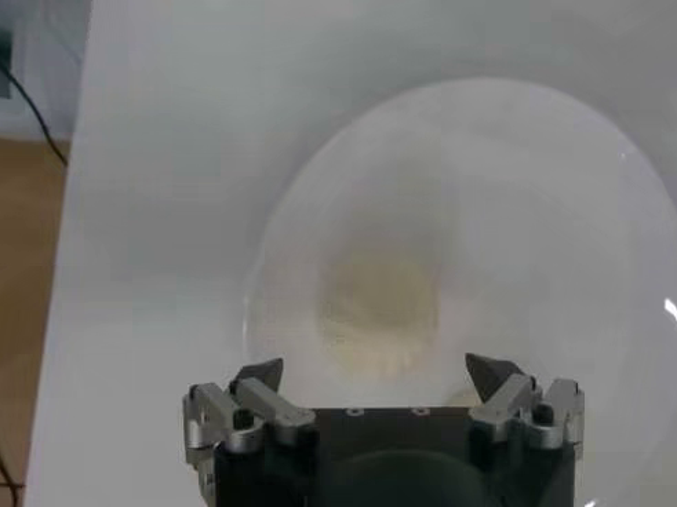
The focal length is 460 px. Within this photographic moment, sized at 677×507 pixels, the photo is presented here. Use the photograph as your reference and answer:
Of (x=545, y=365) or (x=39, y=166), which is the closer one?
(x=545, y=365)

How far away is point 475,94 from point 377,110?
0.06 m

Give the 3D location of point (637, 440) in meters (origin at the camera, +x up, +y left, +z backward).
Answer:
(-0.142, -0.228, -0.332)

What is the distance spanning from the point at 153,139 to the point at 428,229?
176 mm

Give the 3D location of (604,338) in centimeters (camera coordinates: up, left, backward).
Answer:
(-6.2, -19.6, -32.4)

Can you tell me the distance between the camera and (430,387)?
30.6 cm

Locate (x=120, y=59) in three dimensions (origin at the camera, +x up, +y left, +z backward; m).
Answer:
(0.110, 0.123, -0.263)

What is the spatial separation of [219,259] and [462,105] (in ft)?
0.58

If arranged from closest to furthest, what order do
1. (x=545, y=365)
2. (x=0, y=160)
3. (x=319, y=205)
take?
(x=319, y=205) → (x=545, y=365) → (x=0, y=160)

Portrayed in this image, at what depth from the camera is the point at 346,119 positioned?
0.940 ft

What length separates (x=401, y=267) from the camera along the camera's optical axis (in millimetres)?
295

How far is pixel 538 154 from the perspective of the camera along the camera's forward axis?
299 millimetres

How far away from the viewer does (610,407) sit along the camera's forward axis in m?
0.33

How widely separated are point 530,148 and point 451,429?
21.3cm

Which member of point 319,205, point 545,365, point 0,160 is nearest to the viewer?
point 319,205

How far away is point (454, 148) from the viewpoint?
29.0 cm

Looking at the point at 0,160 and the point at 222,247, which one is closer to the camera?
the point at 222,247

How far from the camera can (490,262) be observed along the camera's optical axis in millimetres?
306

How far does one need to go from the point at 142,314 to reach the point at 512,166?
253 millimetres

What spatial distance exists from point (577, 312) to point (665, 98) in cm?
17.0

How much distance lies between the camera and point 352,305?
0.953ft

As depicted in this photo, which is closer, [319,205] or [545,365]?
[319,205]

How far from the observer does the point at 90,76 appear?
261mm
